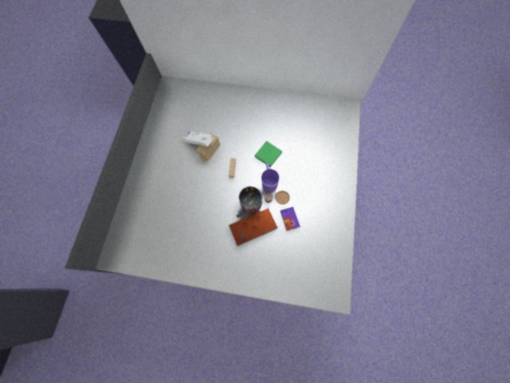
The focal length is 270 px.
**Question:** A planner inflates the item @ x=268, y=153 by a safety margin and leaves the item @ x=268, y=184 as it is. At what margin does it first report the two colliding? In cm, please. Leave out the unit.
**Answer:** 1.5

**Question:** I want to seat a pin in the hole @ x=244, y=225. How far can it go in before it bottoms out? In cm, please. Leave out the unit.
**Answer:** 1.0

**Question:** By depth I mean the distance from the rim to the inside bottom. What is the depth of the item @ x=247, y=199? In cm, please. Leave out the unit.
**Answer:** 7.1

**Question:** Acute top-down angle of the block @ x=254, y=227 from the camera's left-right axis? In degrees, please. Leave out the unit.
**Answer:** 24

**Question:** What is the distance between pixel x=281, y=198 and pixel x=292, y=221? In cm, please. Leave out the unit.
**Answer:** 10.4

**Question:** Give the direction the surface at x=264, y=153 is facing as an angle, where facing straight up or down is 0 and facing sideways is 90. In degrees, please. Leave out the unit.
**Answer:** 0

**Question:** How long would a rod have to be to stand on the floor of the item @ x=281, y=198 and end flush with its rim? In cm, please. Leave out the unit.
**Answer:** 0.7

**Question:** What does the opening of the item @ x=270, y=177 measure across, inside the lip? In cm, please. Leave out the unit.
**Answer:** 6.8

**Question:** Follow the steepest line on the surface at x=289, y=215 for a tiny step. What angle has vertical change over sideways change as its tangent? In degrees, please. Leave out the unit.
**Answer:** 0

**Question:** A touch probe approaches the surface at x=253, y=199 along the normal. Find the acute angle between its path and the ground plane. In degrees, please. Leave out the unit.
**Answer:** 90

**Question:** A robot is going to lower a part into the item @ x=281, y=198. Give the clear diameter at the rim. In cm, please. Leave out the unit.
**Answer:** 5.9

